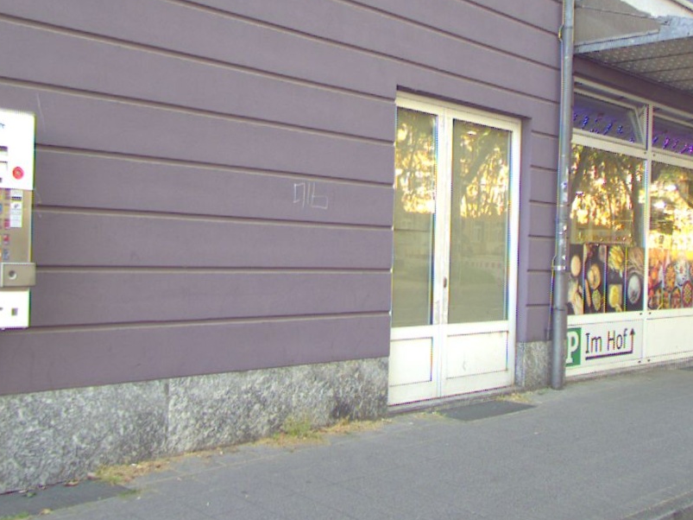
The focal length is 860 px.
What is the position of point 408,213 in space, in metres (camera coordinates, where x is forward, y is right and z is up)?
(6.98, 0.50, 0.36)

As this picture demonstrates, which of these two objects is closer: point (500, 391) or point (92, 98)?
point (92, 98)

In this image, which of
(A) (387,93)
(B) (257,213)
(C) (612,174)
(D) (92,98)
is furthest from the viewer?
(C) (612,174)

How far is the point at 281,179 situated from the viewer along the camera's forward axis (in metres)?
5.70

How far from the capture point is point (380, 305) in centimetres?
650

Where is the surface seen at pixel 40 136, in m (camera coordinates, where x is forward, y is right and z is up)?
(4.44, -1.62, 0.63)

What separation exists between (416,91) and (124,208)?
2.94 m

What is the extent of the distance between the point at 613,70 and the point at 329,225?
14.8 feet

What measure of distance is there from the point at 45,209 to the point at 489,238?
4.42 m

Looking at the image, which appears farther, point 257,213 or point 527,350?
point 527,350

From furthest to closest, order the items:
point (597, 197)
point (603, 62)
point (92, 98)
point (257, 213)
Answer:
point (597, 197) → point (603, 62) → point (257, 213) → point (92, 98)

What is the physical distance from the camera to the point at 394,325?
682 cm

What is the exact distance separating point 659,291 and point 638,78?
2465 millimetres

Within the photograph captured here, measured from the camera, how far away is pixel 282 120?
18.7 ft

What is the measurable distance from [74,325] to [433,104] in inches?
145

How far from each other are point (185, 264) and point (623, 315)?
603 cm

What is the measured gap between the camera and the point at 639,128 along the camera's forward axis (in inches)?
396

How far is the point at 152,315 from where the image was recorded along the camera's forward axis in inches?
196

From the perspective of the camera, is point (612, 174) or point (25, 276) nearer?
point (25, 276)

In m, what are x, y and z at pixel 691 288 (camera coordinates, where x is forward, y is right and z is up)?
(10.98, 4.28, -0.34)

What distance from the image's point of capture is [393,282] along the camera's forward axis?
6.58 m

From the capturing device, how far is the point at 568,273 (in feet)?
27.1

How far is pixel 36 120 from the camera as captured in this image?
4.42m
